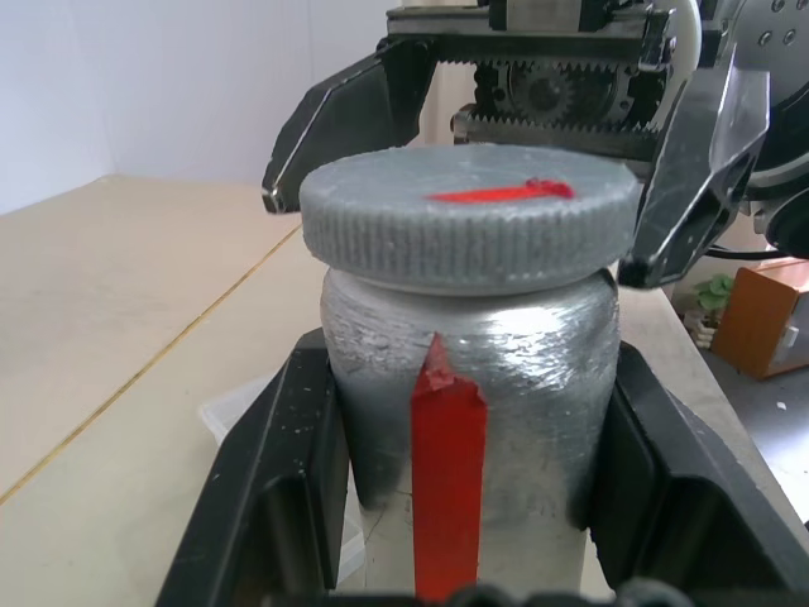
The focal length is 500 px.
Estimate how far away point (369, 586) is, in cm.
9.1
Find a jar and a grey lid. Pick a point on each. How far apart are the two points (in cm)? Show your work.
Jar: pixel (459, 268), depth: about 5.5 cm
Grey lid: pixel (374, 224), depth: about 5.7 cm
Difference across the image: about 1.1 cm
Depth difference = 5.7 - 5.5 = 0.2 cm
Straight-line distance = sqrt(difference across the image^2 + depth difference^2) = sqrt(1.1^2 + 0.2^2) = 1.1 cm
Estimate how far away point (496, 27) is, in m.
0.125
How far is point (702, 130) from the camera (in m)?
0.076
